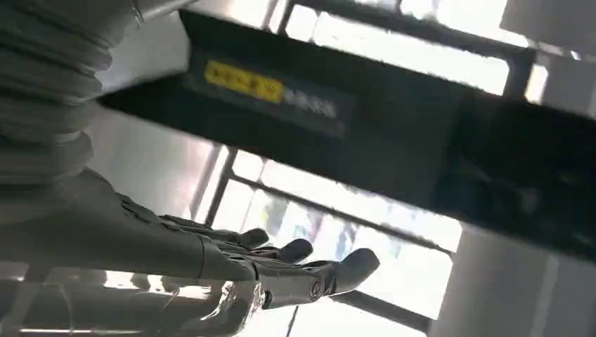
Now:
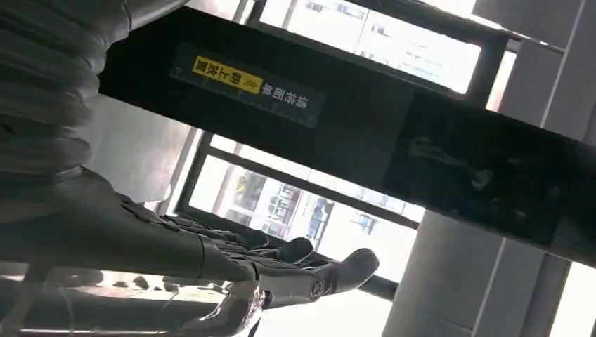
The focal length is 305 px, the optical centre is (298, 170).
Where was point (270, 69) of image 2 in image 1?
[293, 73]
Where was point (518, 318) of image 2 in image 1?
out of view
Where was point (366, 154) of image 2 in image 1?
[408, 167]
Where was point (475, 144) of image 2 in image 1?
[544, 151]
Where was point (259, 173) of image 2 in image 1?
[282, 200]
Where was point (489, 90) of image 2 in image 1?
hidden
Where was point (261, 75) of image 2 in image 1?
[282, 81]
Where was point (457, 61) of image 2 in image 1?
[483, 79]
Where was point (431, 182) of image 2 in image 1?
[491, 199]
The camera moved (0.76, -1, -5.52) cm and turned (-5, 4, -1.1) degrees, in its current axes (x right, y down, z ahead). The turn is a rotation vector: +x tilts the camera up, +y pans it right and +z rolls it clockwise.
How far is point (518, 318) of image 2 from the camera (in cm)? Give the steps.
Match in image 1: out of view, so can't triangulate
Depth ≈ 220.7 cm
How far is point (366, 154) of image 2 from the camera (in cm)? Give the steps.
Match in image 1: (408, 167)
Lens distortion: small
With the camera's turn undone = (408, 167) rotated by (5, -4, 1.1) degrees = (385, 143)
Parallax in x = 385 - 366 = 19 px
Pixels from centre = 385 - 298 = 87 px
Depth = (focal length * move right - pixels from centre * move ahead) / parallax = (305 * 0.76 - 87 * (-5.52)) / 19 = (231.8 - (-480.24)) / 19 = 712.04 / 19 = 37.5 cm
